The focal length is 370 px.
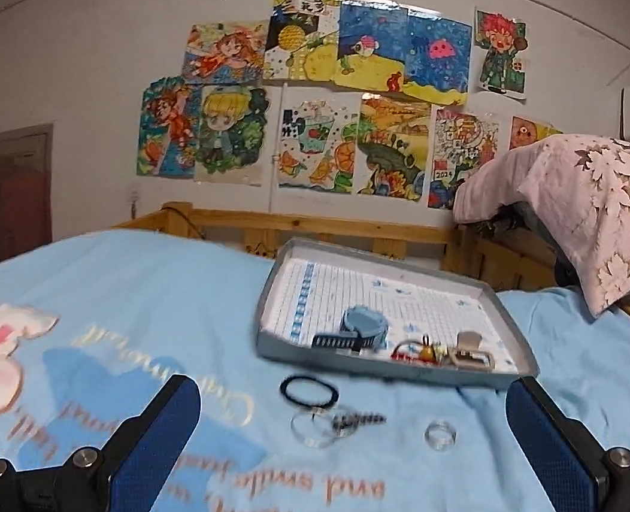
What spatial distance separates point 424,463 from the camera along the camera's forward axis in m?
0.264

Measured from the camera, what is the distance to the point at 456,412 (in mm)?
340

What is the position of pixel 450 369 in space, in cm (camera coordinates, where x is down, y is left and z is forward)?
(12.4, -14.6, 37.1)

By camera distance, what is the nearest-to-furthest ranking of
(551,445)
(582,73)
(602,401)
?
(551,445) < (602,401) < (582,73)

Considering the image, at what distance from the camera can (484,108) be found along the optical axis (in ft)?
3.915

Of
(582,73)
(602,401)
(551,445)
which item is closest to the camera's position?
(551,445)

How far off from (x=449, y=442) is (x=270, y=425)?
166 mm

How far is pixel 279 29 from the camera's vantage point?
45.14 inches

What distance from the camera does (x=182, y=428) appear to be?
91mm

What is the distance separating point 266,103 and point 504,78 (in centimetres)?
89.6

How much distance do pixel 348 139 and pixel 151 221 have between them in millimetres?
709

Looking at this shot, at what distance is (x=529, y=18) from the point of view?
42.85 inches

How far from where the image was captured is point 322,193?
1286mm

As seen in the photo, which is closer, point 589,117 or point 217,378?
point 217,378

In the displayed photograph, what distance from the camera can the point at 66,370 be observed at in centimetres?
25.4

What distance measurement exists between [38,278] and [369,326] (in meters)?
0.430

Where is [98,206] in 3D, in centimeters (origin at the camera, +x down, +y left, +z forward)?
(-20.8, 88.2, 130.7)

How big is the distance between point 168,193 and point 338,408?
117.5 centimetres

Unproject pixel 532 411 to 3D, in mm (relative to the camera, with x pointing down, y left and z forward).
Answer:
(41, -57, 79)

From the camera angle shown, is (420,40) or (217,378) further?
(420,40)

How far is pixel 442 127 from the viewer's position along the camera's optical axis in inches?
47.97

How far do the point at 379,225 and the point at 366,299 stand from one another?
2.568ft
